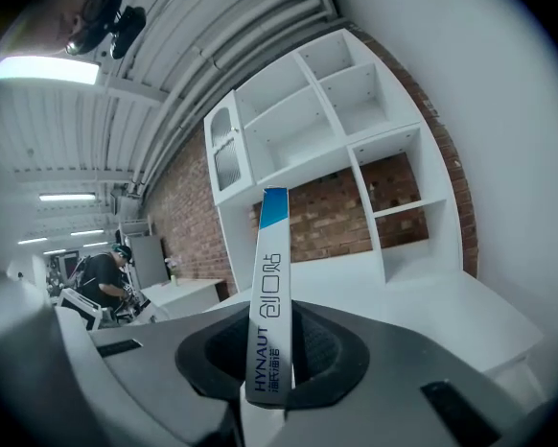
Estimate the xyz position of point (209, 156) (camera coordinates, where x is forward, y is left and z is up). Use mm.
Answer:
(779, 414, 399)

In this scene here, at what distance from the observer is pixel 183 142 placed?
59.61 inches

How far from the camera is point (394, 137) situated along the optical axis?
1.229 feet

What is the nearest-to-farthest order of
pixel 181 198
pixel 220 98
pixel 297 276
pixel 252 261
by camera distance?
1. pixel 297 276
2. pixel 252 261
3. pixel 220 98
4. pixel 181 198

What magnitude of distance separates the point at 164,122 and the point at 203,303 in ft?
6.758

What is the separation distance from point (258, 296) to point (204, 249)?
1.492 metres

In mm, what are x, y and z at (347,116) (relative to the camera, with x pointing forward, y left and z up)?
(613, -351, 556)

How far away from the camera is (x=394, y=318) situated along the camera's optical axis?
9.67 inches

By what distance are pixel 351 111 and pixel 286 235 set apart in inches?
33.47

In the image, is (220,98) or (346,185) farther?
(220,98)

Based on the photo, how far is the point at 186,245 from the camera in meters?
1.555

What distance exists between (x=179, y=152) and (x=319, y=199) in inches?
73.18

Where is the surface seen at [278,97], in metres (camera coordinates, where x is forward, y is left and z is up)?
(0.775, 0.006, 0.820)

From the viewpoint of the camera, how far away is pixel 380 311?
11.60 inches

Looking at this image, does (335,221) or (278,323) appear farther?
(335,221)

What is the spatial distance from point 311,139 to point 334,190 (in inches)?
12.09

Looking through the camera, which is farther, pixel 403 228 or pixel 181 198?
pixel 181 198

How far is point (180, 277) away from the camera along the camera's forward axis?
1.743 m

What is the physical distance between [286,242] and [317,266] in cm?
70.1

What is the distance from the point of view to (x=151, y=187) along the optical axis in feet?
7.205

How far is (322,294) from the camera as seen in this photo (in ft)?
1.664

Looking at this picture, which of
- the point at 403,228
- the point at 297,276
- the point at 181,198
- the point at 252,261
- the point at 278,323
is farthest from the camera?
the point at 181,198

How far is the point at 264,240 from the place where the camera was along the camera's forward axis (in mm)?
108
